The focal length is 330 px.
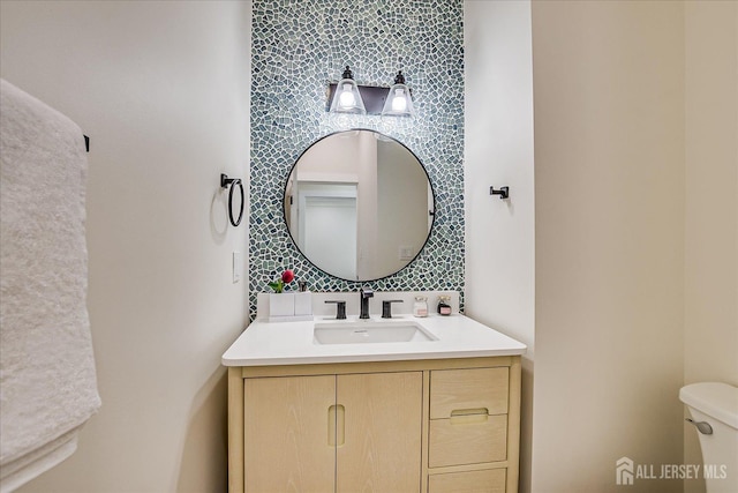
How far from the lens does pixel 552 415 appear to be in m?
1.22

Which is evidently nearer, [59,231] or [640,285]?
[59,231]

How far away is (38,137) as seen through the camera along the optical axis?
366mm

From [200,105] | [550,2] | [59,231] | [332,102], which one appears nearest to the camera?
[59,231]

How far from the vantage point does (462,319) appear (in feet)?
5.52

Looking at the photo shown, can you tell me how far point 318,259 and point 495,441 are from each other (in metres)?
1.10

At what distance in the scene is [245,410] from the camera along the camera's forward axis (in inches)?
42.7

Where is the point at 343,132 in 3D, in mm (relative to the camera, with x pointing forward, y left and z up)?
(1768, 137, 603)

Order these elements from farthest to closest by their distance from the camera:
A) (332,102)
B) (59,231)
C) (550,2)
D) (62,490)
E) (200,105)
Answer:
(332,102)
(550,2)
(200,105)
(62,490)
(59,231)

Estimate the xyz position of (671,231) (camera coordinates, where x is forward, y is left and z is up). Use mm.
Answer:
(1318, -1193, 59)

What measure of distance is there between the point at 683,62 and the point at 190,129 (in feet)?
6.10

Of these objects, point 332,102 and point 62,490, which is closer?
point 62,490

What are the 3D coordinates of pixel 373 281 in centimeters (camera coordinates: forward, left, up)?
(178, -2, -18)

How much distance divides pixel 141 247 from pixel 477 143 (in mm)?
1505

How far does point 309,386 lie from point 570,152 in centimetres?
125

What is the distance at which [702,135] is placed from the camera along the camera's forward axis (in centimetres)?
128

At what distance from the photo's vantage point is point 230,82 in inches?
52.7

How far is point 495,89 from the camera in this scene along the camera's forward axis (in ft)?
4.94

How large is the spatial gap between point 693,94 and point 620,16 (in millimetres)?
417

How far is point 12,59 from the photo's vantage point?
0.44 m

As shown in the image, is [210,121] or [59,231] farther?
[210,121]

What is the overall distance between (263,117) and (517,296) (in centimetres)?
147

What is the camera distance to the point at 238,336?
59.6 inches
